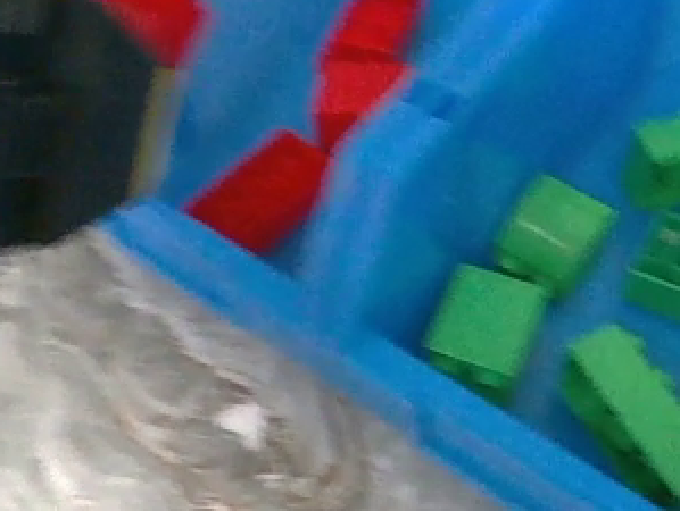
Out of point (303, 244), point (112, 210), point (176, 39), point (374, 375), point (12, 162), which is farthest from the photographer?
point (303, 244)

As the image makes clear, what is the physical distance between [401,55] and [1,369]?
0.24m

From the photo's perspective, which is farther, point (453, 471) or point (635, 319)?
point (635, 319)

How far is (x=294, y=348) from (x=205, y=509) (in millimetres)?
71

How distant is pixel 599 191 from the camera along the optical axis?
39.1 cm

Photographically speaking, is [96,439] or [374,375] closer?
[374,375]

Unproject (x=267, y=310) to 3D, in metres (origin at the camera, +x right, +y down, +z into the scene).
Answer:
(-0.026, 0.019, 0.314)

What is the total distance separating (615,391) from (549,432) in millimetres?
36

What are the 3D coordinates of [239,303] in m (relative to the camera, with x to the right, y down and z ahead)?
(-0.037, 0.018, 0.327)

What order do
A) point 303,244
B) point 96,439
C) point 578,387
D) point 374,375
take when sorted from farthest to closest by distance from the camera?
point 303,244
point 96,439
point 578,387
point 374,375

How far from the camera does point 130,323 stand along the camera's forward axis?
0.38m

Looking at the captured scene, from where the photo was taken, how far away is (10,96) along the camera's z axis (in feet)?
0.56

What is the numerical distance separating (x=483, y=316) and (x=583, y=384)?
4.1cm

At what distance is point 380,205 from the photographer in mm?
273

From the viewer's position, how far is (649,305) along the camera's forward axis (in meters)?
0.35

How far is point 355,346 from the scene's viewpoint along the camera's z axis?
0.983 feet

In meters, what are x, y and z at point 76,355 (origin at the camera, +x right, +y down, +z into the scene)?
(-0.114, 0.043, 0.373)

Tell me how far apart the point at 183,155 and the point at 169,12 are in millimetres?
167

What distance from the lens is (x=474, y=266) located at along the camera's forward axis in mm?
355

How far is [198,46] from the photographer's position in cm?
40.2

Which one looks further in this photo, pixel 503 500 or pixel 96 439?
pixel 96 439

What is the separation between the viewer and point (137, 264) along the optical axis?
15.66 inches

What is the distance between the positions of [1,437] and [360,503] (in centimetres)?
15.2
